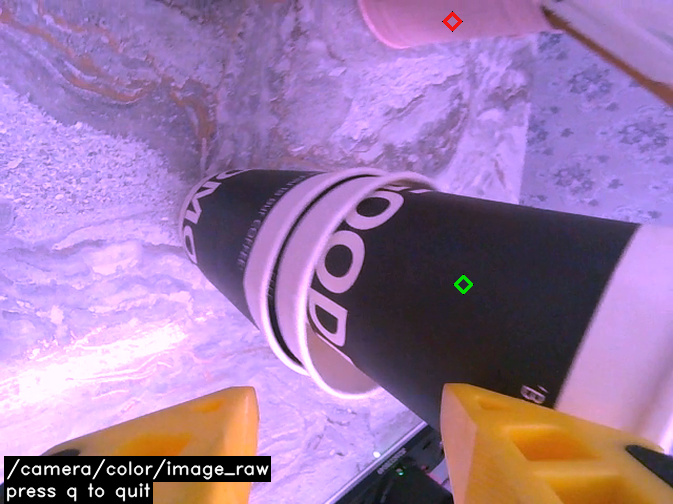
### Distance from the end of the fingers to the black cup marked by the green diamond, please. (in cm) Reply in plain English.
Distance from the fingertips to the black cup marked by the green diamond: 4 centimeters.

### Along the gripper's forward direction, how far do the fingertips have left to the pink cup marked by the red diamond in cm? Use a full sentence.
The pink cup marked by the red diamond lies ahead of the gripper tips, along the gripper axis, by 21 centimeters.

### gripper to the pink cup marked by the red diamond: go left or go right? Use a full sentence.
To bring the tool in line with the pink cup marked by the red diamond, nudge it right.

